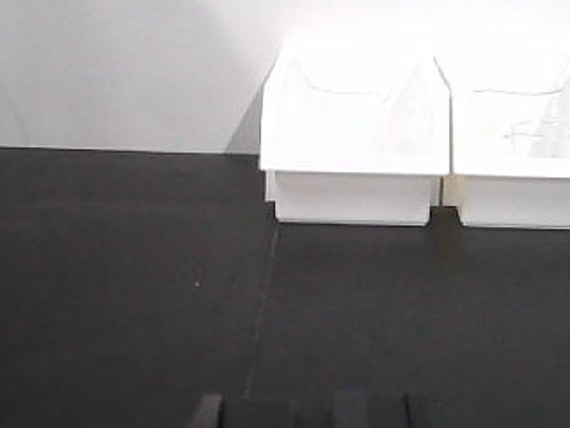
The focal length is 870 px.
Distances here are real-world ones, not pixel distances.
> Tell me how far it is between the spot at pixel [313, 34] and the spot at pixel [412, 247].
about 294mm
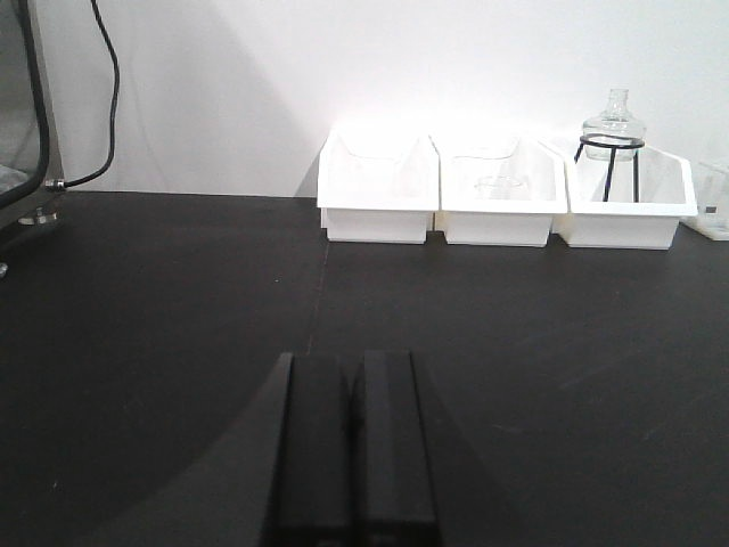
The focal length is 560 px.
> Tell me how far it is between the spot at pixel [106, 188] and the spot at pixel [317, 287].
about 510mm
